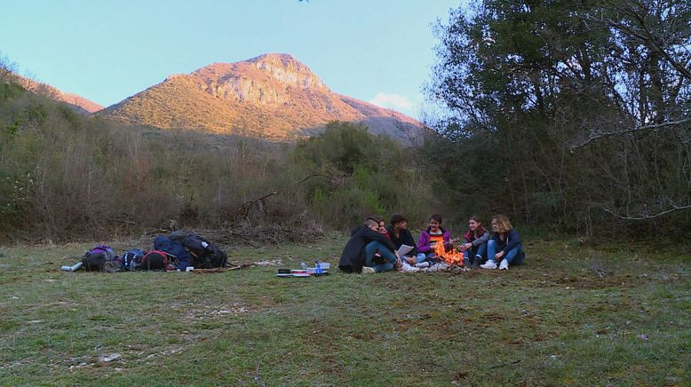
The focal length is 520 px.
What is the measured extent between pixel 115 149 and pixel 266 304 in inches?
677

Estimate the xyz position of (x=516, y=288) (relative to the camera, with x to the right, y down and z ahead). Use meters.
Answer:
(2.12, 1.18, 6.51)

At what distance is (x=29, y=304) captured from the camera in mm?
5629

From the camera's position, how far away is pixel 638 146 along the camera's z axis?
11484 mm

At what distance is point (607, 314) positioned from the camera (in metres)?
4.76

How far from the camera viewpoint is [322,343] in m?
4.20

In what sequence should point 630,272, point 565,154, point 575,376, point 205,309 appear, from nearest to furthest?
point 575,376 < point 205,309 < point 630,272 < point 565,154

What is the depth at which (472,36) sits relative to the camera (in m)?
14.6

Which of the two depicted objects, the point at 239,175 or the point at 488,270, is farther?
the point at 239,175

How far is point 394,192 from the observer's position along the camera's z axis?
24125 millimetres

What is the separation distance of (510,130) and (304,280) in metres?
9.15

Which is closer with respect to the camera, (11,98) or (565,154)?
(565,154)

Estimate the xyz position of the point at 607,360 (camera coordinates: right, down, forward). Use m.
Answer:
(1.75, 1.11, 3.49)

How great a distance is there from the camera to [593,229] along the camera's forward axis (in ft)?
41.4

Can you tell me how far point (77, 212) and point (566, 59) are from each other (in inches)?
575

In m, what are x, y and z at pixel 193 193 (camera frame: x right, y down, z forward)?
(-5.54, -0.02, 19.05)

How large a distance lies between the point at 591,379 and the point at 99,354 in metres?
3.46

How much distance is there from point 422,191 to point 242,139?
785 cm

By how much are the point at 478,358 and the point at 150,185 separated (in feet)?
55.7

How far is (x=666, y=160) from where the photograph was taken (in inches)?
436

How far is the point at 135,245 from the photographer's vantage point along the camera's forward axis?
13.1m

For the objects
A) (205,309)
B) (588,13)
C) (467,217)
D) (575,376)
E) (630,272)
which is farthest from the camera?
(467,217)

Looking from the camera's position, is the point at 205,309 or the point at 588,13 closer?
the point at 205,309
